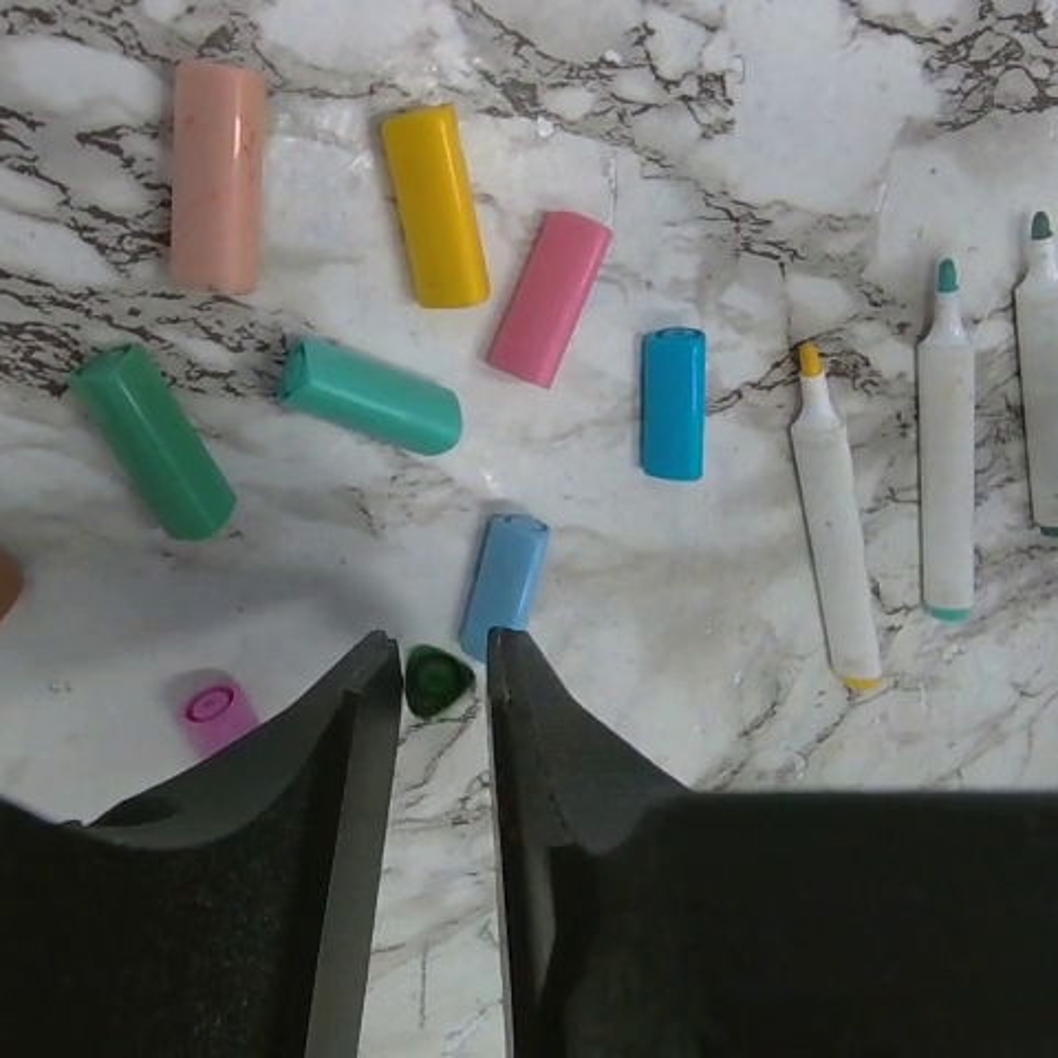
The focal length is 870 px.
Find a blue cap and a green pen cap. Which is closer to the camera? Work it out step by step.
Blue cap: at (516, 538), depth ≈ 17.3 cm
Green pen cap: at (120, 386), depth ≈ 12.6 cm
Depths: 12.6 < 17.3
Answer: green pen cap
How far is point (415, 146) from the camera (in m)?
0.134
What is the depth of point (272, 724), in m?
0.099
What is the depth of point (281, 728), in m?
0.098
